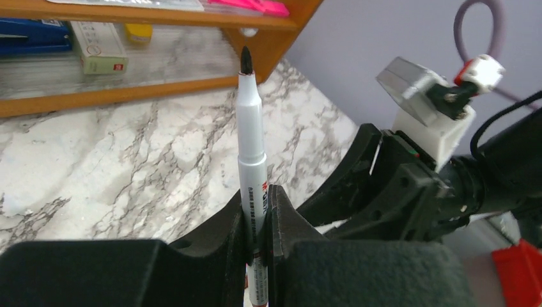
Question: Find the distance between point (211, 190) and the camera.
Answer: 42.1 centimeters

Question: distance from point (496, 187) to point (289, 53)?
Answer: 60.8 centimeters

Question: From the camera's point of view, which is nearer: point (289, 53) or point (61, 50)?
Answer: point (61, 50)

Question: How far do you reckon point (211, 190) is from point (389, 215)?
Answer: 28.4 centimeters

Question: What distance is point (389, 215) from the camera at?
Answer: 19.9 centimeters

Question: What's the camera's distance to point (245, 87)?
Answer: 8.0 centimeters

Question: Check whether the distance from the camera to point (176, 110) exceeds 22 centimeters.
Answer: yes

